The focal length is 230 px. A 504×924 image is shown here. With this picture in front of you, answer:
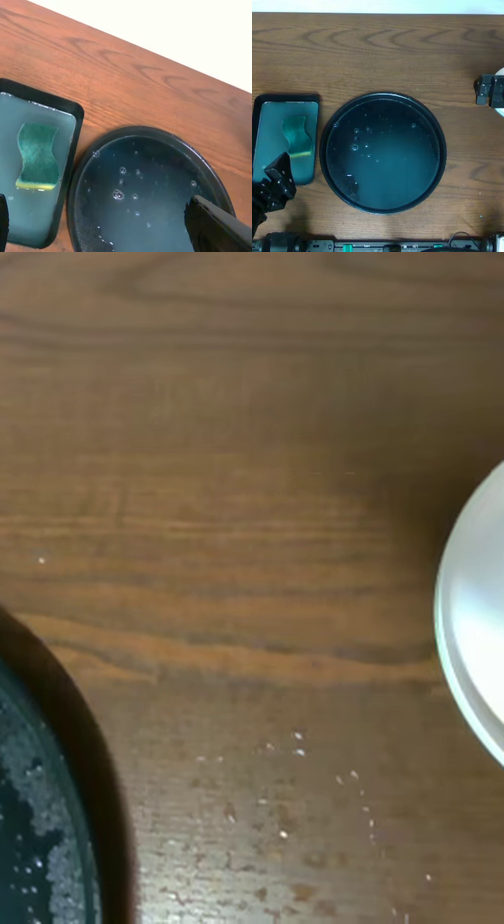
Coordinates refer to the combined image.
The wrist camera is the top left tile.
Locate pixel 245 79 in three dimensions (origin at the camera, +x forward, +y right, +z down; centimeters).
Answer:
(79.8, 38.8, -15.1)

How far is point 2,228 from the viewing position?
86mm

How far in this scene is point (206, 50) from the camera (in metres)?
0.713

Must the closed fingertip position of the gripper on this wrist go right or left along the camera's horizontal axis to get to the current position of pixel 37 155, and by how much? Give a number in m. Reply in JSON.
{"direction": "left", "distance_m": 0.141}

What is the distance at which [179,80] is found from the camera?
2.320 feet

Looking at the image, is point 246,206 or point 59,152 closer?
point 59,152

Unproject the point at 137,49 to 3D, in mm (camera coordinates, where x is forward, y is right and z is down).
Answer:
(701, 33, -233)

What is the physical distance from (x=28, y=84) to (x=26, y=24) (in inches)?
7.78

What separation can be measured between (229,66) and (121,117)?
43.2 cm

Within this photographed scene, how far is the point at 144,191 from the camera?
46.2cm

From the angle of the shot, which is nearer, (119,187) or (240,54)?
(119,187)

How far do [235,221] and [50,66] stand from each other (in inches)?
20.82

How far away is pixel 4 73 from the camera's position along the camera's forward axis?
18.24 inches

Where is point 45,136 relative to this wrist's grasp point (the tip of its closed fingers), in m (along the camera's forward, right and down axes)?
(0.311, -0.135, -0.014)

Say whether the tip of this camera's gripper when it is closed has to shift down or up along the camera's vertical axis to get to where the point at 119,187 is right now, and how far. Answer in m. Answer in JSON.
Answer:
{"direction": "down", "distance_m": 0.085}

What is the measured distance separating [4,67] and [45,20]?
8.38 inches

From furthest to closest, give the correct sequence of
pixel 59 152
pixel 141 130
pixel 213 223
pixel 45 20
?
pixel 45 20 > pixel 141 130 > pixel 59 152 > pixel 213 223

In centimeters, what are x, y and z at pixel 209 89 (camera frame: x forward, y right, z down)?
(74.9, 25.8, -11.3)

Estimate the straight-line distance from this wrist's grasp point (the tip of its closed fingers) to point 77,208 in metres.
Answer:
0.323

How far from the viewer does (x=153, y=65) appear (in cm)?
69.4

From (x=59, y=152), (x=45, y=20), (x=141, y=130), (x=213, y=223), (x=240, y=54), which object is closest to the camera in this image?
(x=213, y=223)

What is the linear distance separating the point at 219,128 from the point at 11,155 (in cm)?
54.6

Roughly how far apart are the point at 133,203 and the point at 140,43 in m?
0.484

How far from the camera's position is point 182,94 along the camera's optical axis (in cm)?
68.0

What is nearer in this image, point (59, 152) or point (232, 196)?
point (59, 152)

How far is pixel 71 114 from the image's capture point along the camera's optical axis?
477 millimetres

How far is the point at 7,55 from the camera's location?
491 millimetres
